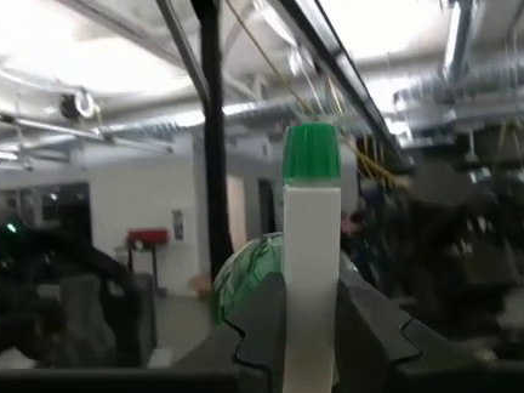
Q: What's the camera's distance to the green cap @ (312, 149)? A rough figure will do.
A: 4 inches
